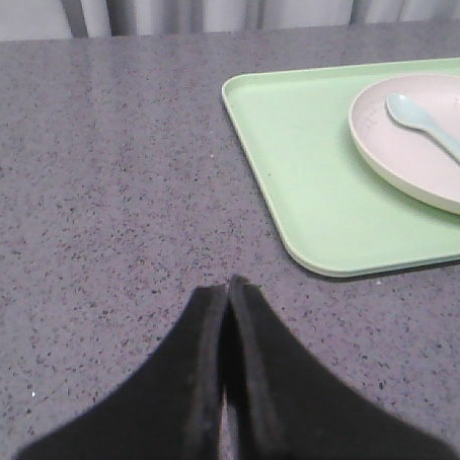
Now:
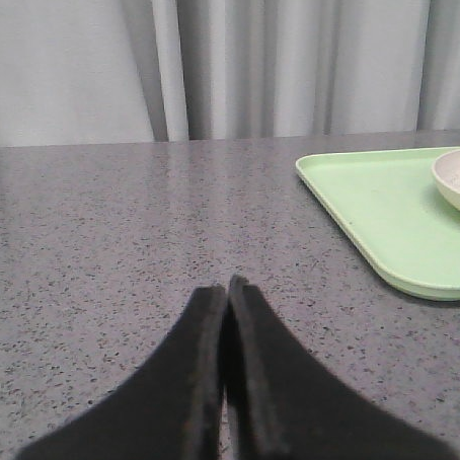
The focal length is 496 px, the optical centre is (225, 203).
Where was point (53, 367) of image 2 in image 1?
out of view
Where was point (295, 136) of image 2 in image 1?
[225, 31]
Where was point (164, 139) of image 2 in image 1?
[83, 34]
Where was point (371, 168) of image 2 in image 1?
[297, 90]
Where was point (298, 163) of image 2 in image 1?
[224, 88]
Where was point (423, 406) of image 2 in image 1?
hidden
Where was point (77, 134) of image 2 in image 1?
out of view
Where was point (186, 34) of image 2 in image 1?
out of view
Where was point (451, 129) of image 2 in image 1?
[383, 23]
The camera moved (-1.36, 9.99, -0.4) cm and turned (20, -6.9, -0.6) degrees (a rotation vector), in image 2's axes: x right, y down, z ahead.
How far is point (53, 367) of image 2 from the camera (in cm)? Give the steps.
Same point in image 1: out of view, so can't triangulate
Estimated depth ≈ 23.9 cm
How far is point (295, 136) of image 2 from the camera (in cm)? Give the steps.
Same point in image 1: (225, 31)
Lens distortion: small
With the camera's turn undone = (225, 31) rotated by (-20, 6.9, 0.6) degrees = (285, 211)
Disparity in y = 211 - 136 = 75 px
Pixels from centre = 211 - 203 = 8 px
Depth = (focal length × move down - pixels from centre × move ahead) / disparity = (496 × 9.99 - 8 × (-0.4)) / 75 = (4955.04 - (-3.2)) / 75 = 4958.24 / 75 = 66.1 cm
